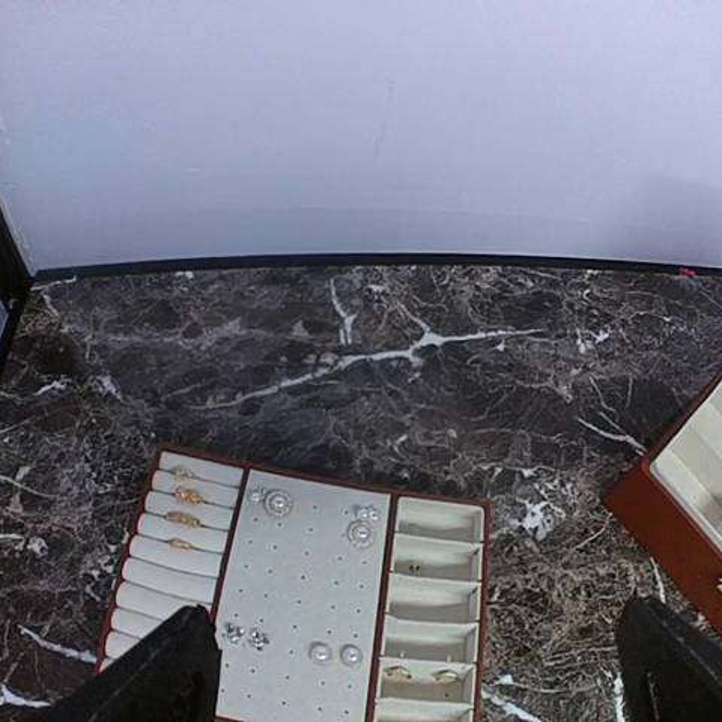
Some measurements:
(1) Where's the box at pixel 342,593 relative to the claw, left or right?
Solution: Left
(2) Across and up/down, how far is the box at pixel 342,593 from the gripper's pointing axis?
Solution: Left 40 mm; down 137 mm
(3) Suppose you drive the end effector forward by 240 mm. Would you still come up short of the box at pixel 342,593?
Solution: No
